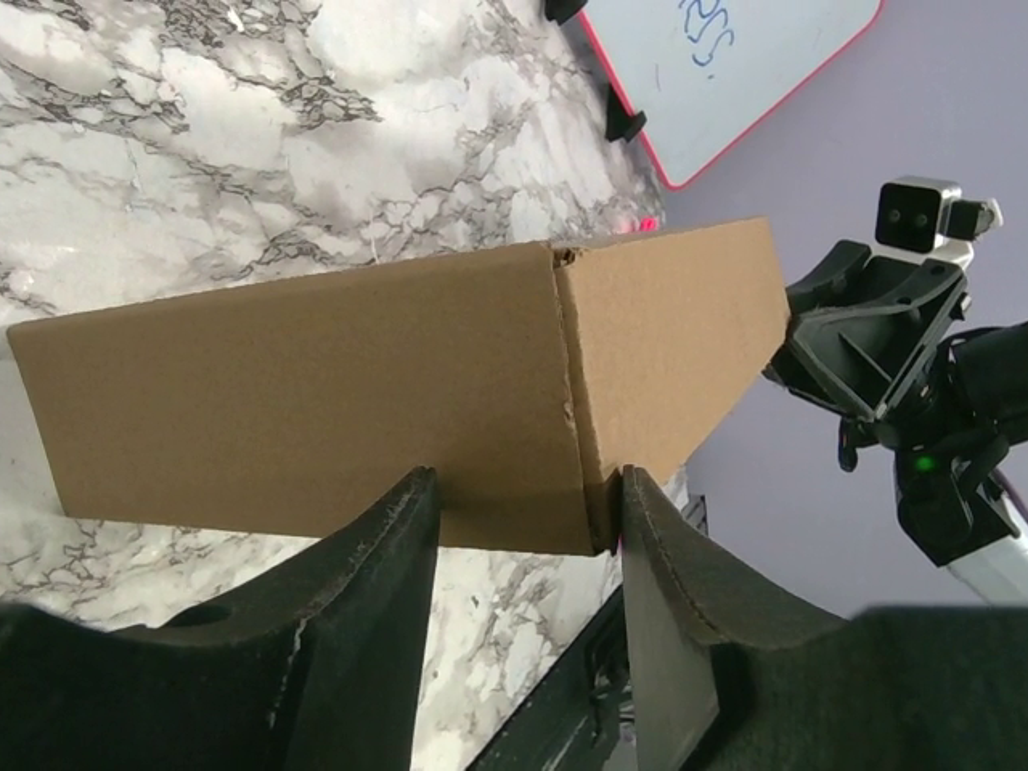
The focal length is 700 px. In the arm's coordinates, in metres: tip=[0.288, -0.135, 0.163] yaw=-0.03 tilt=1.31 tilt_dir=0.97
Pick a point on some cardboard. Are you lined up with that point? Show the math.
Cardboard: at (529, 365)
Going straight down, the gripper lands at: (305, 477)
Gap right in the picture: about -0.013 m, ignoring height (the point only appears right of the landing spot because of the viewpoint)
Gap up in the picture: about 0.023 m
Picture right, in the arm's axes = (cos(yaw), sin(yaw)) = (cos(-0.03), sin(-0.03)) = (1.000, -0.030)
Picture up, in the arm's axes = (-sin(yaw), cos(yaw)) = (0.030, 1.000)
Move = gap right * picture right + gap up * picture up = -0.013 * (1.000, -0.030) + 0.023 * (0.030, 1.000) = (-0.012, 0.023) m
New position = tip + move = (0.288, -0.135) + (-0.012, 0.023) = (0.276, -0.112) m
Length of the move = sqrt((-0.012)^2 + 0.023^2) = 0.026 m
Lined up (within 0.02 m)? 0.026 >= 0.02, so no
